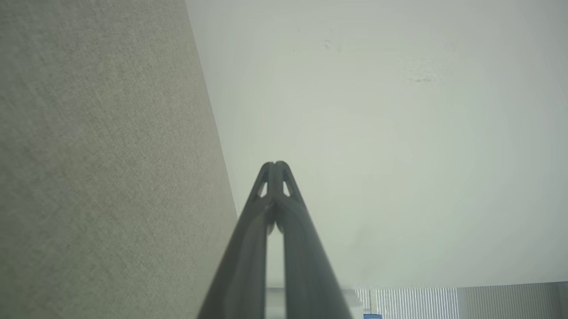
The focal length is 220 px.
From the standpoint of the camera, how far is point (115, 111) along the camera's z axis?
0.564 ft

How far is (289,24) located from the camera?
50.7cm

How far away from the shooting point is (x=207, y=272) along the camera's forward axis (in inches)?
12.70

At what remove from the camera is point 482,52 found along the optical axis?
0.480 metres

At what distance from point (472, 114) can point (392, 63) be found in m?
0.257

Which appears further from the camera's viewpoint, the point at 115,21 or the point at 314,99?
the point at 314,99

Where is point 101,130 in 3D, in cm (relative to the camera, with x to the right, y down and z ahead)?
(-13.4, -1.5, 15.9)

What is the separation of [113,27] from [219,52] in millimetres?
413

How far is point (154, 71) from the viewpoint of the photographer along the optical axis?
223 millimetres

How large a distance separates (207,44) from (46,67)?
481mm

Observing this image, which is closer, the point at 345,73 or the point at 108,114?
the point at 108,114

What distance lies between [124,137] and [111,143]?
1.3 cm

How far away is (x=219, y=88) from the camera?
23.66 inches

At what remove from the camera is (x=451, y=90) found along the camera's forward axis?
1.725 ft

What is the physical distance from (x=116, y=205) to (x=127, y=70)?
0.114 m

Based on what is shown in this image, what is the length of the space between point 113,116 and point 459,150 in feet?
2.486

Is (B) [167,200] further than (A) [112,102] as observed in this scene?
Yes

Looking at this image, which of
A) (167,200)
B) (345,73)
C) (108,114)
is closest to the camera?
(108,114)

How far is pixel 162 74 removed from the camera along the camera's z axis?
237mm

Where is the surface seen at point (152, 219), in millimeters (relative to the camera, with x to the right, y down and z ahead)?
(-126, 66, 209)

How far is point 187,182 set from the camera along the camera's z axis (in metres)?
0.280

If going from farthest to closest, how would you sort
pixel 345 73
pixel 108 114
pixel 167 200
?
pixel 345 73 → pixel 167 200 → pixel 108 114

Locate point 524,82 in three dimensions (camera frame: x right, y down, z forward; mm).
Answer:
(582, -164, 493)
